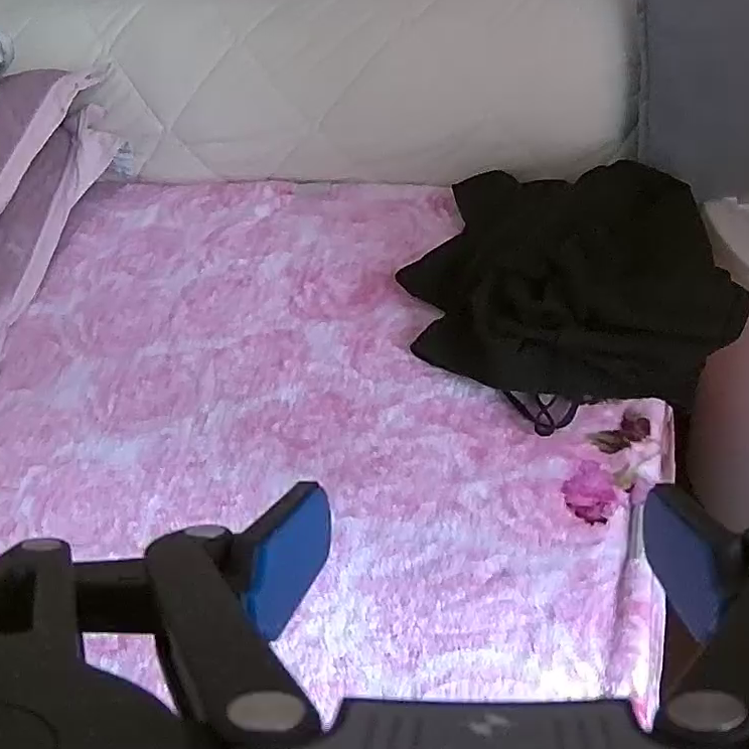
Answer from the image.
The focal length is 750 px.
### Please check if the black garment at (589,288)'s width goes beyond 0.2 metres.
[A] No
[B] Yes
[B] Yes

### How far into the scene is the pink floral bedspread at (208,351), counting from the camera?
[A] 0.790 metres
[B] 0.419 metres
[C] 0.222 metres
[A] 0.790 metres

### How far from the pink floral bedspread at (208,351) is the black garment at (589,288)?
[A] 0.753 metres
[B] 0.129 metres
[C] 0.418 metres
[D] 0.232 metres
[C] 0.418 metres

